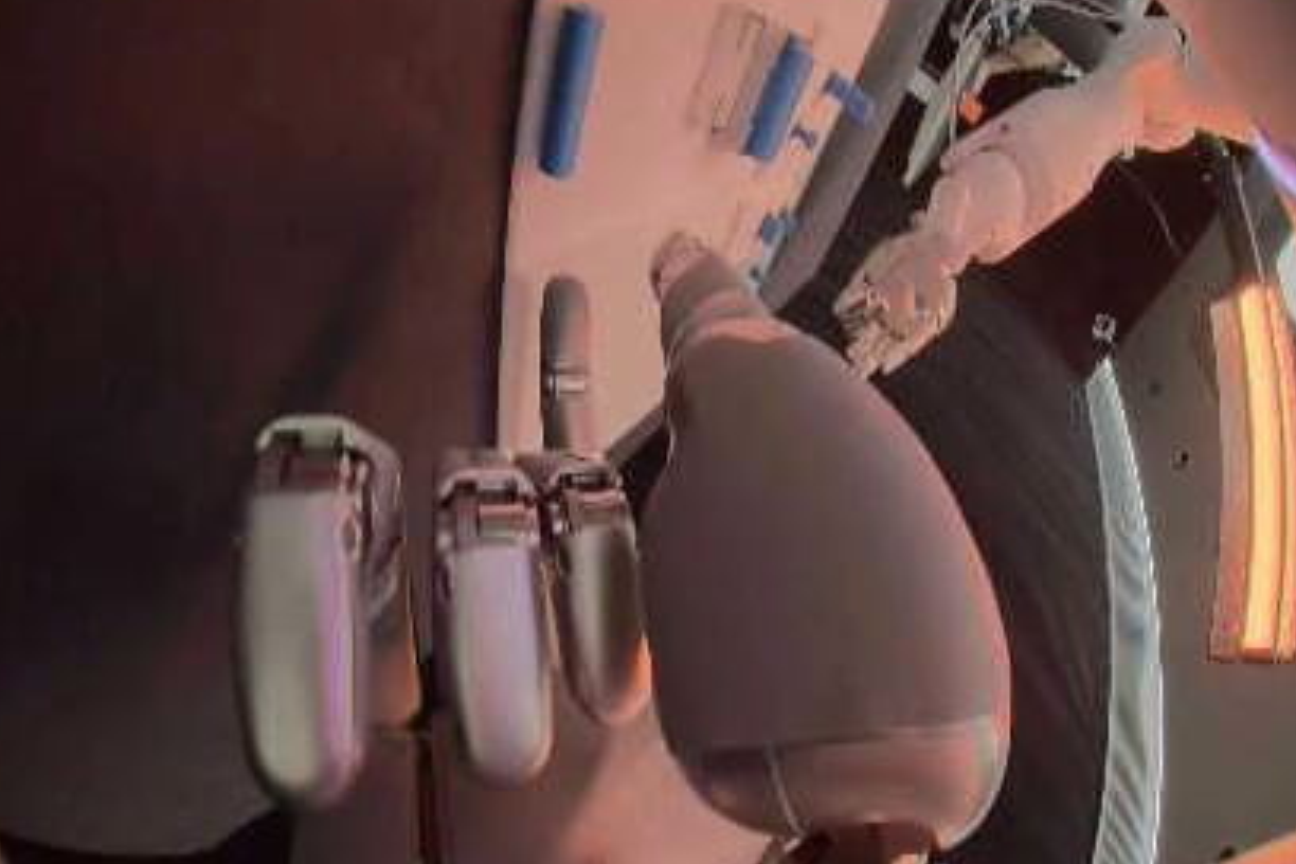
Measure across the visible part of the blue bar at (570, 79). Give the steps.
Actual size ≈ 4.8 cm
Edge pixels: (553, 175), (584, 6)
Size in pixels = √((584 - 553)² + (175 - 6)²) = 172 px
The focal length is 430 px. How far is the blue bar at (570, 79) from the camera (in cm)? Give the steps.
Distance = focal length × actual size / size in pixels = 430 × 4.8 / 172 = 12.0 cm
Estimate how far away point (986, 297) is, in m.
1.905
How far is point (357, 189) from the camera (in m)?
0.106
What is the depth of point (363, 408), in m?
0.154
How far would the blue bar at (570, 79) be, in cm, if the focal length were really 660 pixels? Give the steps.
Distance = focal length × actual size / size in pixels = 660 × 4.8 / 172 = 18.4 cm
